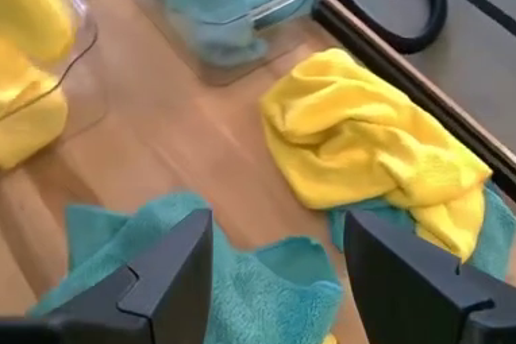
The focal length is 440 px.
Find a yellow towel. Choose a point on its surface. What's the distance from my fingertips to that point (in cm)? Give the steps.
Where the fingertips would meet: pixel (285, 226), depth ≈ 10.9 cm
Yellow towel: pixel (362, 149), depth ≈ 40.7 cm
Ahead = object depth - fingertip depth = 40.7 - 10.9 = 29.8 cm
Right of the fingertips ≈ 10.1 cm
Down from the fingertips ≈ -2.1 cm
Total distance = √(ahead² + right² + down²) = √(29.8² + 10.1² + (-2.1)²) = 31.5 cm
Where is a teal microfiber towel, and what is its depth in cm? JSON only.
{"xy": [276, 286], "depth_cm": 36.3}
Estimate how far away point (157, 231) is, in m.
0.341
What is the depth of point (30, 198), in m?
0.409
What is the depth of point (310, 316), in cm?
33.3
